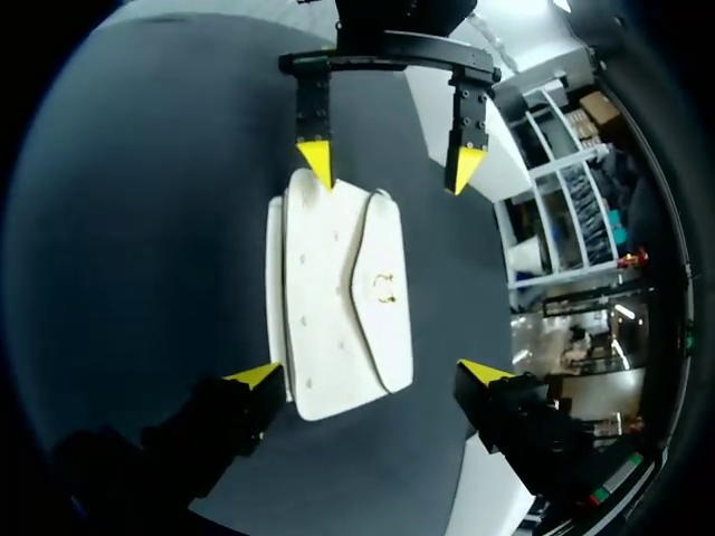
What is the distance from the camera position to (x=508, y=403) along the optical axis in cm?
6.3

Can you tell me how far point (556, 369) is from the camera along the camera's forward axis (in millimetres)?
2498

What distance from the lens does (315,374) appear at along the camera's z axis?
0.530 ft

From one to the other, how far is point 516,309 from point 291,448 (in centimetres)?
256.8

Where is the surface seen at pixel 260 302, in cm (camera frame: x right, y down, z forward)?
(-9.9, 2.2, 20.0)

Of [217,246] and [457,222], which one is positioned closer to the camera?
[217,246]

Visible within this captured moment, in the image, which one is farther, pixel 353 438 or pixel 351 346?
pixel 353 438

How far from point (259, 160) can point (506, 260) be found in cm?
255.6

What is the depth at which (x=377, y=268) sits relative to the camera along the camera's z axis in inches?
8.46

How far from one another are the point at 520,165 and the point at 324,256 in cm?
53.9

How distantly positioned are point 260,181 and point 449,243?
327 mm

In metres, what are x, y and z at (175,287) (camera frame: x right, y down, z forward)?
(-0.163, 0.008, 0.152)

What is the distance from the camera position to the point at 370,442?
0.781 feet

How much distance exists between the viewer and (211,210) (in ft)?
0.591

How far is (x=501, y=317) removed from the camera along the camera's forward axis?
517 mm

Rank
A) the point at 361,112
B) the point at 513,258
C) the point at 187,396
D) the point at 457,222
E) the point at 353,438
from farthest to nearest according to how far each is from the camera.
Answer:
the point at 513,258 > the point at 457,222 > the point at 361,112 > the point at 353,438 > the point at 187,396

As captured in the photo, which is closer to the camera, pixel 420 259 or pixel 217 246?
pixel 217 246

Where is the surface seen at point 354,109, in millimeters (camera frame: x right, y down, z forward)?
(-25, -283, 327)

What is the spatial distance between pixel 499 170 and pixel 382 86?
0.333m

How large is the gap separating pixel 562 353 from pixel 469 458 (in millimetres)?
3394

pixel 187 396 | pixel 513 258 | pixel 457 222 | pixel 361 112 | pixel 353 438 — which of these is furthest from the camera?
pixel 513 258

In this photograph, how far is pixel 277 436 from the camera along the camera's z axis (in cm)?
17.9

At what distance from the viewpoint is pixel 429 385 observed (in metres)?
0.317
